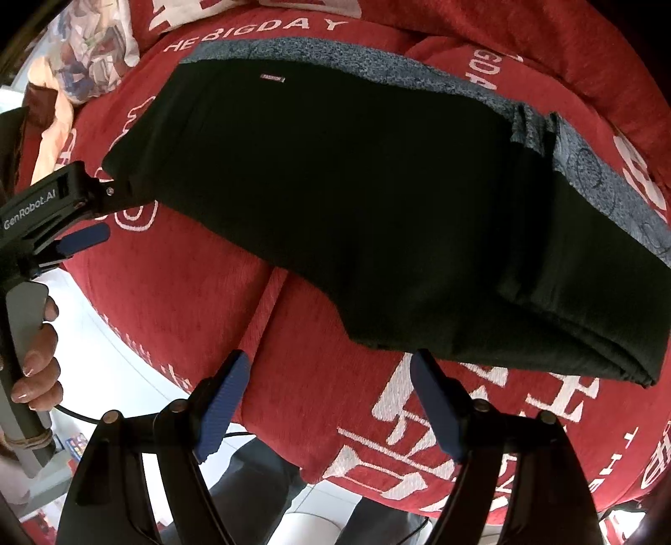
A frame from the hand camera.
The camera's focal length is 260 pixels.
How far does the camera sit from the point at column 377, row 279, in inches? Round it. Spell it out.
Six inches
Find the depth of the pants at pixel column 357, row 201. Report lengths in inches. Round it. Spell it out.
Six inches
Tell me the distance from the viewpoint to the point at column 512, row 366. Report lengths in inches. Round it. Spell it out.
Five inches
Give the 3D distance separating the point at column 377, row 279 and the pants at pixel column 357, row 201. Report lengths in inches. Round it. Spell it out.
Two inches
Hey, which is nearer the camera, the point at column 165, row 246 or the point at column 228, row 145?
The point at column 228, row 145
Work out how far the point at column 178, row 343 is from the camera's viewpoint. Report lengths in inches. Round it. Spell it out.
Eight inches
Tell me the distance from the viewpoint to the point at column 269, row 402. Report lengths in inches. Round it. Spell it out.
Eight inches
